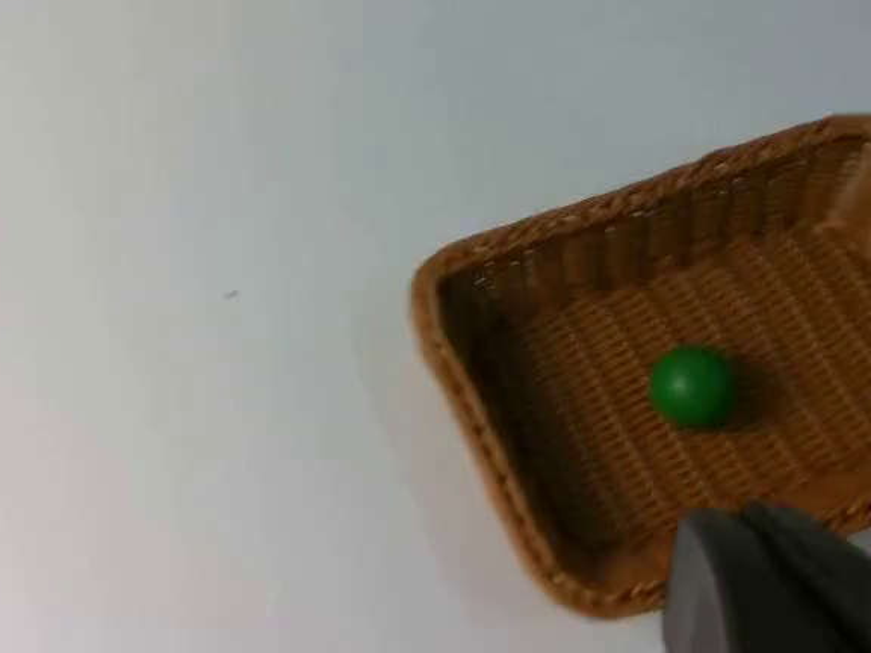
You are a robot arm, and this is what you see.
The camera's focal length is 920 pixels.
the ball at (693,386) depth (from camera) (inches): 18.6
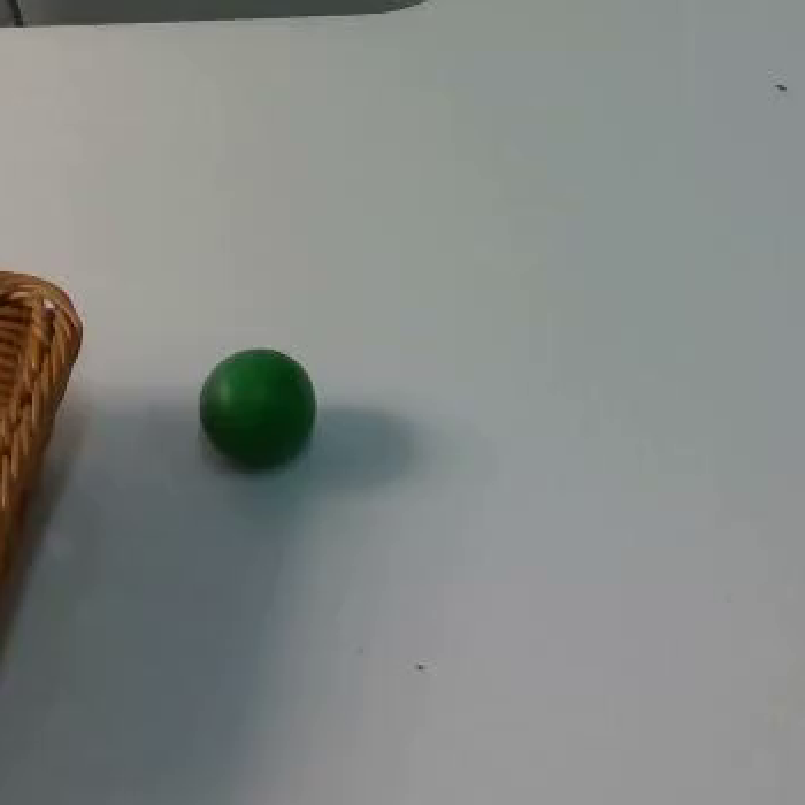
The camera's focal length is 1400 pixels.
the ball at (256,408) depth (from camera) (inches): 20.5
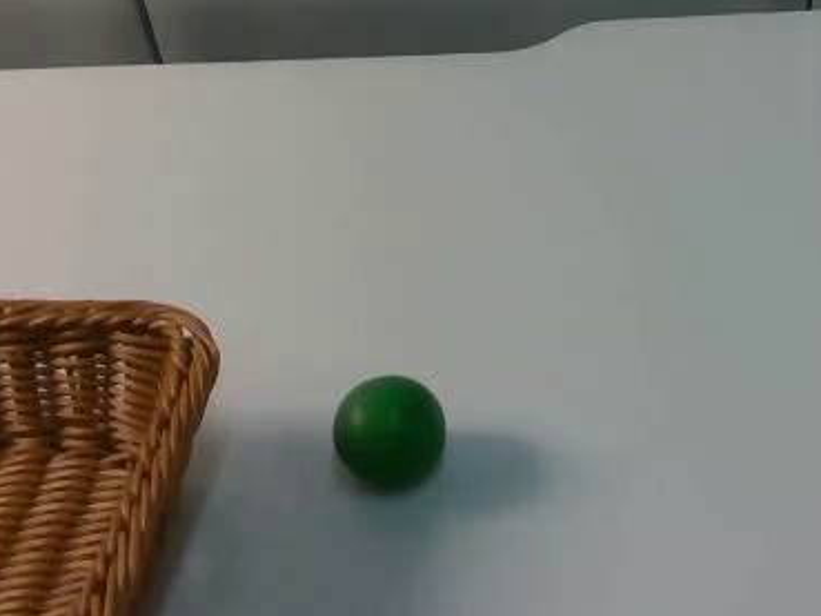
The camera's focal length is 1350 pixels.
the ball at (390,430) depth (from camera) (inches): 20.5
